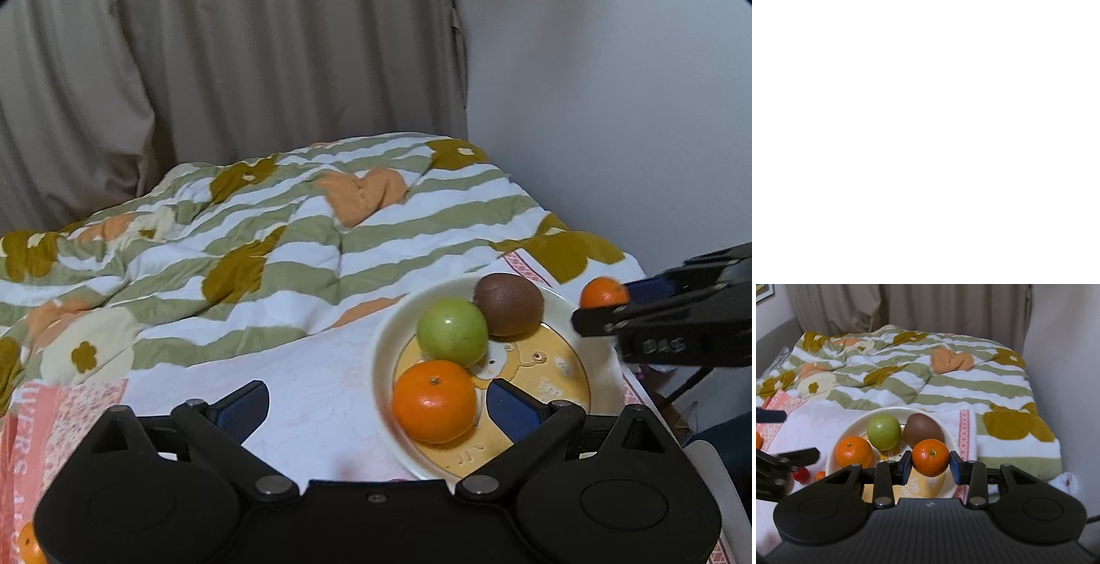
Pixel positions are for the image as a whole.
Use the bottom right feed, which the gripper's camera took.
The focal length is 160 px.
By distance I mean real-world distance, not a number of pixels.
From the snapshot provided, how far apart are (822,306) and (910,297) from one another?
83.3 centimetres

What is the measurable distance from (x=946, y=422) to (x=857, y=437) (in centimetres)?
16.1

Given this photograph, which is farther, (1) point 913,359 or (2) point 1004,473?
(1) point 913,359

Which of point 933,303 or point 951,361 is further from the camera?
point 933,303

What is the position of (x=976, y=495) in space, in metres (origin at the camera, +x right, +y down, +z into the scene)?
(0.020, 0.034, 0.062)

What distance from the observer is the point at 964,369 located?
0.73m

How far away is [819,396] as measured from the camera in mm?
651

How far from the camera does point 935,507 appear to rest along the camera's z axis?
0.177ft

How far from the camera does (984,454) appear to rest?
1.256ft

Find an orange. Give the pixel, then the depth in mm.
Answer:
(930, 457), 124 mm

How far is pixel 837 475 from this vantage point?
0.247ft

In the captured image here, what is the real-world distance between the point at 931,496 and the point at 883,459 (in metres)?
0.10

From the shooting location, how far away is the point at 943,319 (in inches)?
43.37

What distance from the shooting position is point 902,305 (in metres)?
1.04

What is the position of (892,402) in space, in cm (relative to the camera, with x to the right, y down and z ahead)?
(-13.3, -5.0, 56.2)

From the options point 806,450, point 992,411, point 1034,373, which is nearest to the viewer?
point 806,450

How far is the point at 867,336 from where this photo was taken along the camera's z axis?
3.389ft

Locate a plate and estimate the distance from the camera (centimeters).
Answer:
(859,424), 26.2 centimeters

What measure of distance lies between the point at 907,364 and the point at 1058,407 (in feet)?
2.54
